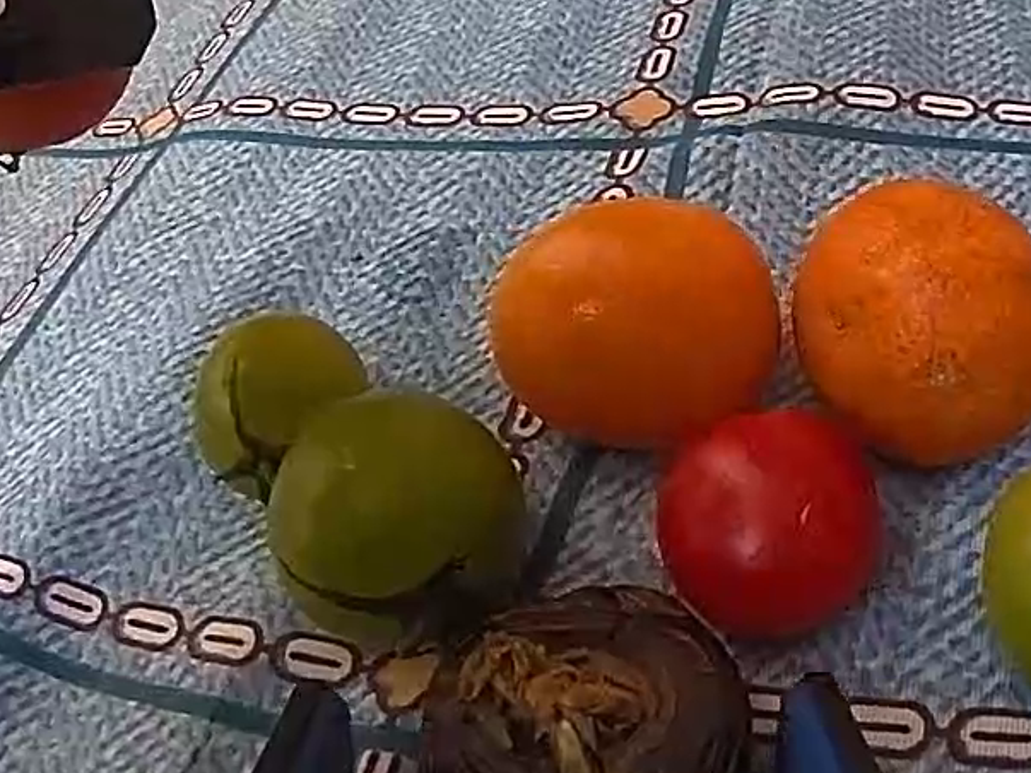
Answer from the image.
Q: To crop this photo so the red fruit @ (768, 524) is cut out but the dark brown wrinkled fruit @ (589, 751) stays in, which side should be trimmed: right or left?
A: right
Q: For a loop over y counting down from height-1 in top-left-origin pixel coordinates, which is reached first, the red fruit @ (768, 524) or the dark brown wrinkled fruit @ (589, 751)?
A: the dark brown wrinkled fruit
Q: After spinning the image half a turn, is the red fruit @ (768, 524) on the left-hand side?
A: yes
